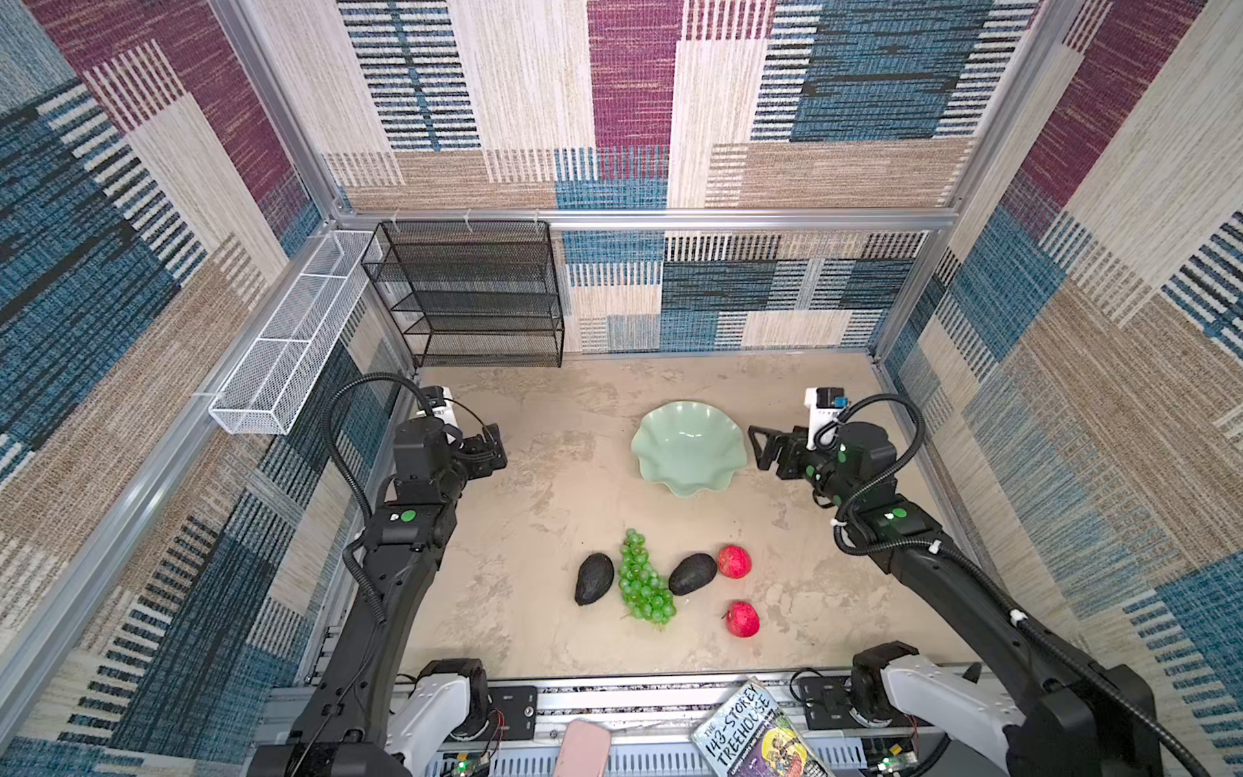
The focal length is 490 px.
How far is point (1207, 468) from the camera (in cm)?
56.3
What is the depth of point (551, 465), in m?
1.035
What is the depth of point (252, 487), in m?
0.747
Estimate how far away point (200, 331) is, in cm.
66.1
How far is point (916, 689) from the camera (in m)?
0.591
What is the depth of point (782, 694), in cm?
79.9
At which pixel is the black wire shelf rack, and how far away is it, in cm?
(461, 293), 112.5 cm
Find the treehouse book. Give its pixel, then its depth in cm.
(750, 735), 70.9 cm
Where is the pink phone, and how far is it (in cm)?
(586, 748), 70.1 cm
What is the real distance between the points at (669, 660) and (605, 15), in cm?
99.6
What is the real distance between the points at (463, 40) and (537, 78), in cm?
11.6
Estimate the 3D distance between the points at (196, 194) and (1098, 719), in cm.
116.7
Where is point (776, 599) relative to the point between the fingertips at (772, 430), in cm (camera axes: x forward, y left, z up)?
3.9, -1.9, -29.7
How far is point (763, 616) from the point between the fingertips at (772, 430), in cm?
31.7
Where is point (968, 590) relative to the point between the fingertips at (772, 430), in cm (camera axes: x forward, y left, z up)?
-32.0, -10.5, -14.5
